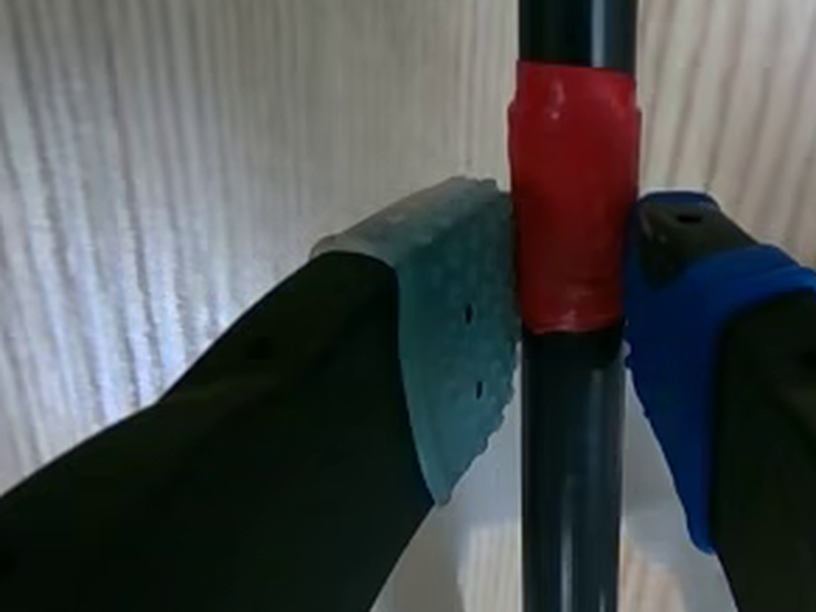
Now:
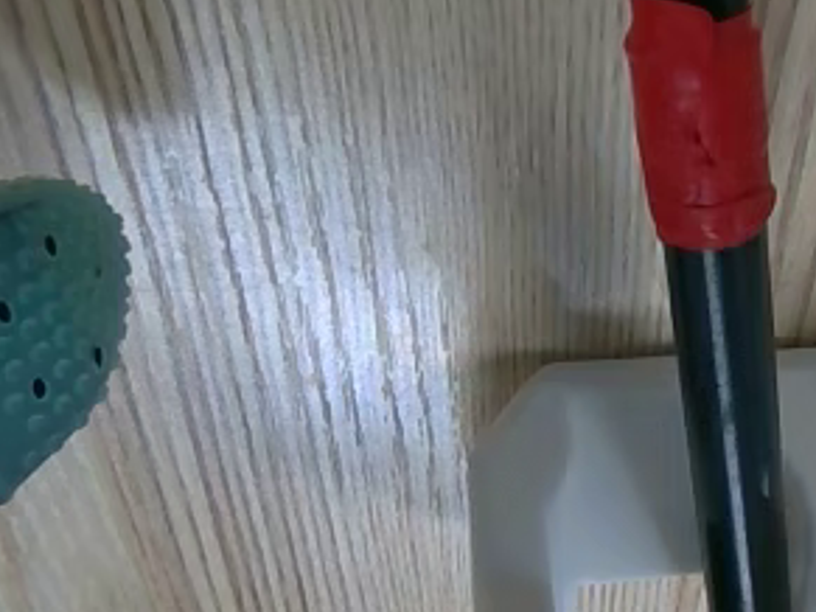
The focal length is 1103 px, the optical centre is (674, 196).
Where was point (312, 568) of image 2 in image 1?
hidden
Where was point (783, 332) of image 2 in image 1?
hidden
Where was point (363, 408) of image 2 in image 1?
hidden
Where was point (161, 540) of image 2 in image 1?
hidden
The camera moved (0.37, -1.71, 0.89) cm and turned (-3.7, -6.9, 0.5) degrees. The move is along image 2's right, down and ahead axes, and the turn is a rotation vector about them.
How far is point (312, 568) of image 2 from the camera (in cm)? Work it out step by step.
Same point in image 1: hidden, so can't triangulate
Estimated depth ~ 18.4 cm
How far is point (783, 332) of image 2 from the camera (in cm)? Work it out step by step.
Same point in image 1: hidden, so can't triangulate
Estimated depth ~ 16.9 cm
